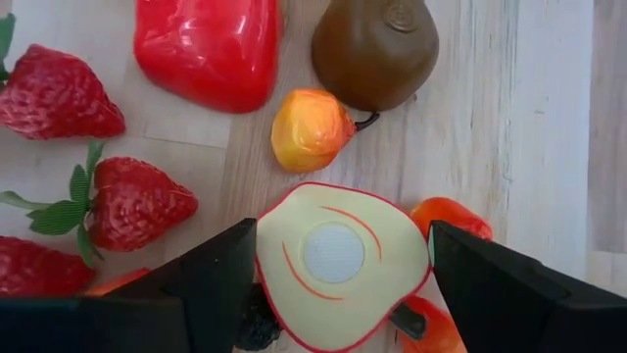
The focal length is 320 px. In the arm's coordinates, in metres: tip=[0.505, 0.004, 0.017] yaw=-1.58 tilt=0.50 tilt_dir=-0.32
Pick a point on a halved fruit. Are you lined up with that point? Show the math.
Halved fruit: at (343, 254)
Going straight down, the gripper lands at: (344, 231)
Gap right in the picture ~ -0.002 m
Gap up in the picture ~ -0.007 m
Picture right, in the arm's axes = (cos(yaw), sin(yaw)) = (cos(-1.58), sin(-1.58)) = (-0.009, -1.000)
Picture up, in the arm's axes = (-sin(yaw), cos(yaw)) = (1.000, -0.009)
Move = gap right * picture right + gap up * picture up = -0.002 * (-0.009, -1.000) + (-0.007) * (1.000, -0.009) = (-0.007, 0.002) m
New position = tip + move = (0.505, 0.004) + (-0.007, 0.002) = (0.498, 0.006) m
Length of the move = sqrt((-0.007)**2 + 0.002**2) = 0.007 m
Lined up (within 0.02 m)? 0.007 < 0.02, so yes
